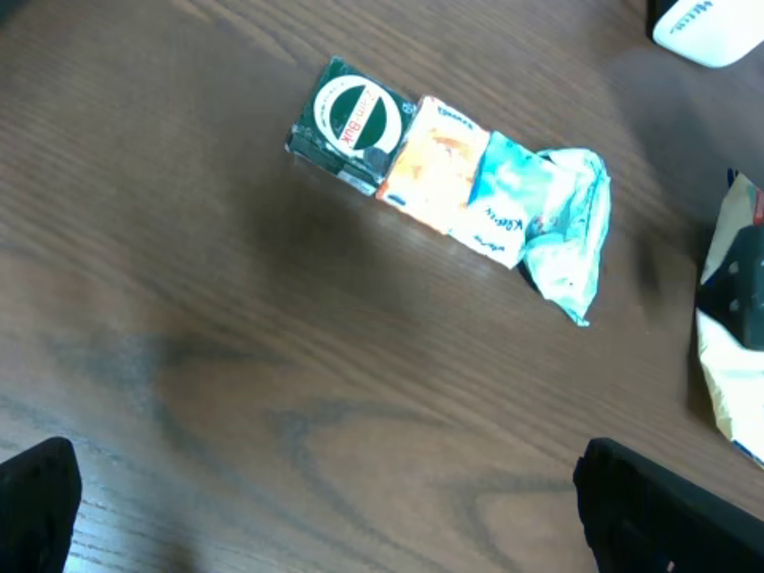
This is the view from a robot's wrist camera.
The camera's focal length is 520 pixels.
The cream packet at (758,374) is located 37.6 cm from the end effector's fingertips.
